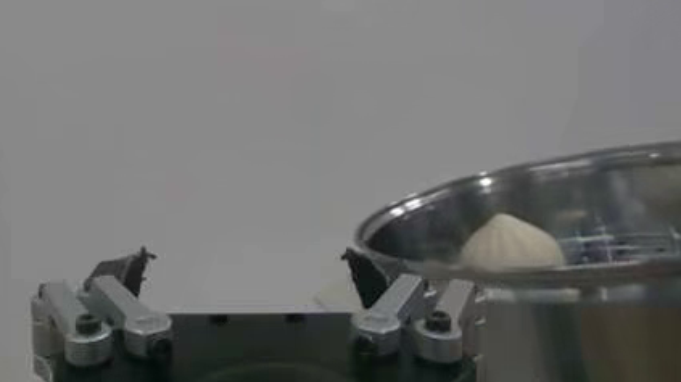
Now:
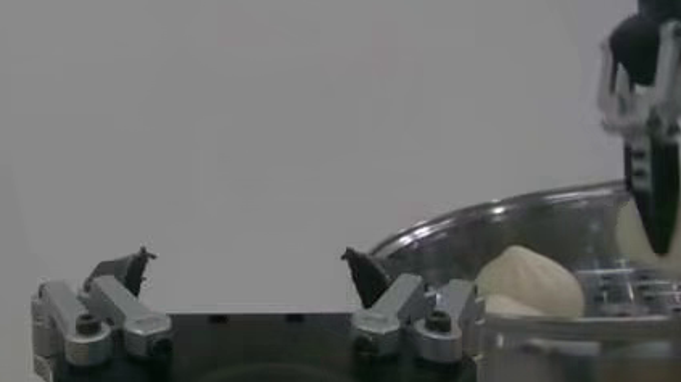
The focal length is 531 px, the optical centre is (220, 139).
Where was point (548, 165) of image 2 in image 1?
[532, 142]
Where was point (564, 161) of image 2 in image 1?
[547, 138]
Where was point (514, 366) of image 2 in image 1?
[501, 319]
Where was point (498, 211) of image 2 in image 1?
[485, 184]
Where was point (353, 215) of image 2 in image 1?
[343, 194]
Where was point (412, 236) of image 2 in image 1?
[404, 207]
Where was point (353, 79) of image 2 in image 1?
[341, 60]
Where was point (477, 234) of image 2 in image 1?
[465, 205]
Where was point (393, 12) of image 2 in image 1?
out of view
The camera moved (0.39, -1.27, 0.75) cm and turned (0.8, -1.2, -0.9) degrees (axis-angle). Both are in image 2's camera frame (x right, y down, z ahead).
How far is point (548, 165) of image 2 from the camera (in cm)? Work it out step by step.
Same point in image 1: (532, 142)
Lens distortion: small
Corrected for the turn = (532, 142) rotated by (-0.8, 1.2, 0.9) degrees = (547, 155)
Parallax in y = 155 − 165 = -10 px
Pixels from centre = 155 − 139 = 16 px
Depth = (focal length × move down − pixels from centre × move ahead) ÷ parallax = (531 × (-1.27) − 16 × 0.75) ÷ (-10) = (-674.37 − 12) ÷ (-10) = -686.37 ÷ (-10) = 68.6 cm
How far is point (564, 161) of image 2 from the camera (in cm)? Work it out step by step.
Same point in image 1: (547, 138)
Lens distortion: small
Corrected for the turn = (547, 138) rotated by (-0.8, 1.2, 0.9) degrees = (563, 151)
Parallax in y = 151 − 161 = -10 px
Pixels from centre = 151 − 139 = 12 px
Depth = (focal length × move down − pixels from centre × move ahead) ÷ parallax = (531 × (-1.27) − 12 × 0.75) ÷ (-10) = (-674.37 − 9) ÷ (-10) = -683.37 ÷ (-10) = 68.3 cm
